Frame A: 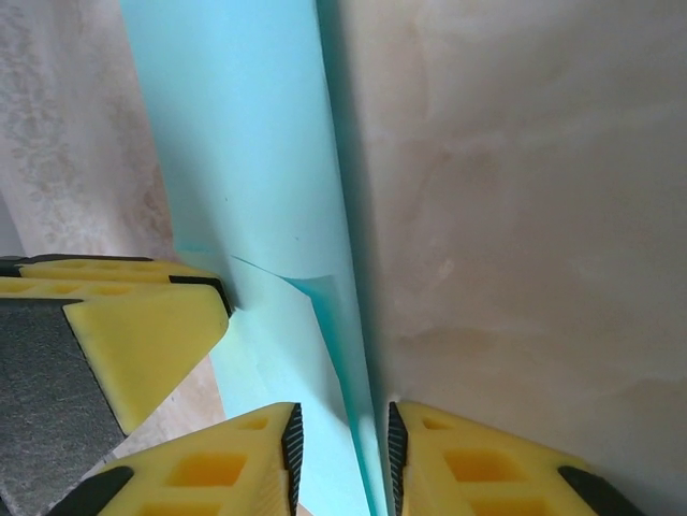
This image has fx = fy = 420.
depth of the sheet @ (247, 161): 10.2 centimetres
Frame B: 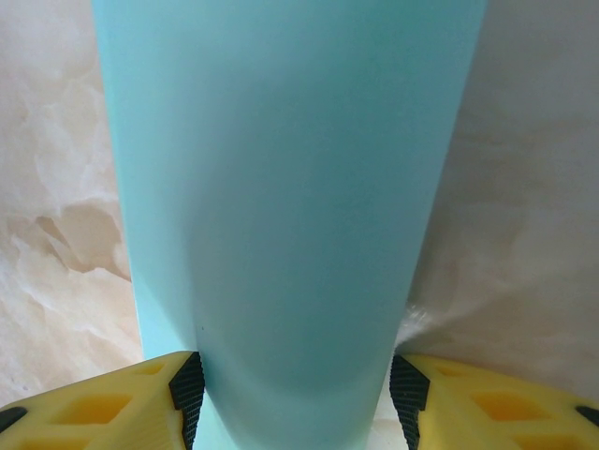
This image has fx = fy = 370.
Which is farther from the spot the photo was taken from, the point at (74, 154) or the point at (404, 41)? the point at (74, 154)
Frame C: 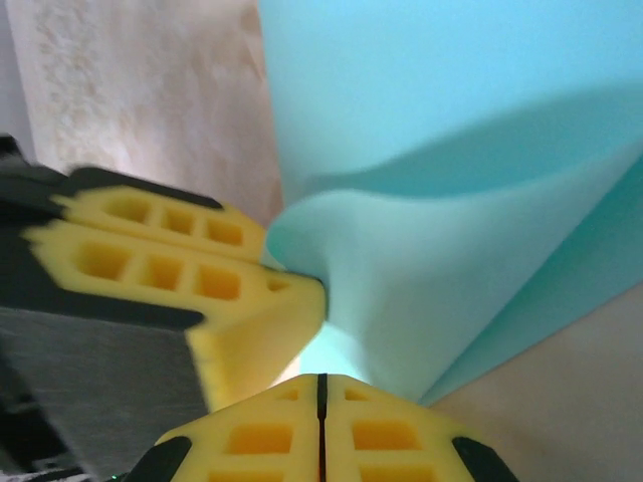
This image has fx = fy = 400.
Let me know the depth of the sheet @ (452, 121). 7.3 centimetres
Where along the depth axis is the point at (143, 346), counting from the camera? 7.3 centimetres
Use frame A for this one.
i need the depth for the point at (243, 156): 10.3 centimetres
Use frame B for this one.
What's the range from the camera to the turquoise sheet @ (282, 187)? 7.8 centimetres
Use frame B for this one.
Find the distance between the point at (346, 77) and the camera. 6.6 centimetres
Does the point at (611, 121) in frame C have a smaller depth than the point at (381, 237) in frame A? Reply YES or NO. YES
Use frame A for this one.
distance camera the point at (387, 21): 6.5 centimetres
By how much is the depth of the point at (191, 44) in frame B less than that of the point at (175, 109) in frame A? 4.7 centimetres
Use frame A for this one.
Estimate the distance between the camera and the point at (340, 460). 11.5 centimetres
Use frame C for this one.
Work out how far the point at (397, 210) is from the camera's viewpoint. 8.2 centimetres
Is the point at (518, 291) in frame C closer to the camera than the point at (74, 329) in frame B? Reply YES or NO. YES
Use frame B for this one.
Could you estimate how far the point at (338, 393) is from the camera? 9.6 centimetres
